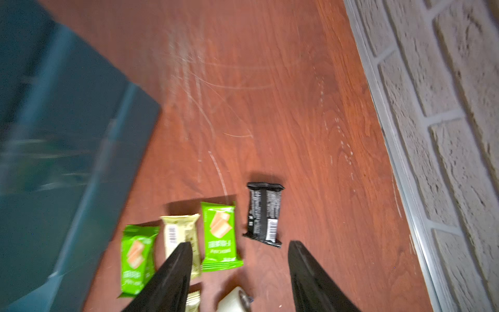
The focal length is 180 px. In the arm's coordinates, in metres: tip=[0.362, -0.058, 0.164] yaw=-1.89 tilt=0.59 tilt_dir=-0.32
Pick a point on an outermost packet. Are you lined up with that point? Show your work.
Outermost packet: pixel (265, 213)
Spot straight below the gripper: (244, 207)
Gap right in the picture ≈ 0.029 m
Gap up in the picture ≈ -0.004 m
Picture right, in the arm's axes = (cos(yaw), sin(yaw)) = (cos(-1.89), sin(-1.89)) = (-0.314, -0.949)
Picture up, in the arm's axes = (-sin(yaw), cos(yaw)) = (0.949, -0.314)
Move = gap right · picture right + gap up · picture up = 0.029 · (-0.314, -0.949) + (-0.004) · (0.949, -0.314) = (-0.013, -0.026) m
Target = tip + move = (0.362, -0.058) + (-0.013, -0.026) = (0.349, -0.084) m
Length of the move = √((-0.013)² + (-0.026)²) = 0.029 m
Lined up (within 0.02 m)? 0.029 ≥ 0.02, so no
